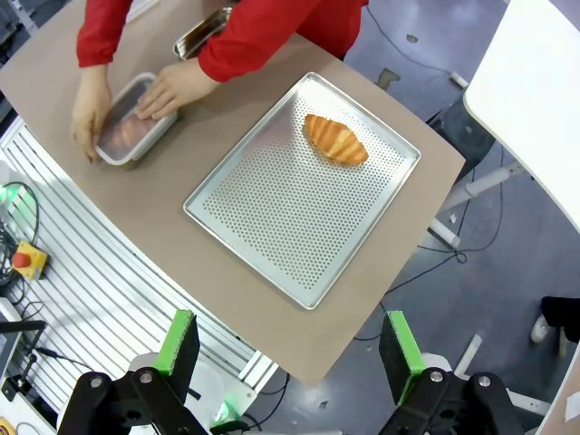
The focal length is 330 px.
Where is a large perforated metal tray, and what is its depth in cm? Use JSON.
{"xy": [294, 212], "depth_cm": 61.7}
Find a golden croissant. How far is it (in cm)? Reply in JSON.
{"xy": [333, 138], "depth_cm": 60.7}
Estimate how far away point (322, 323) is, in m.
0.582
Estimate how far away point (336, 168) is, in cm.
64.4
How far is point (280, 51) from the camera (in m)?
0.691
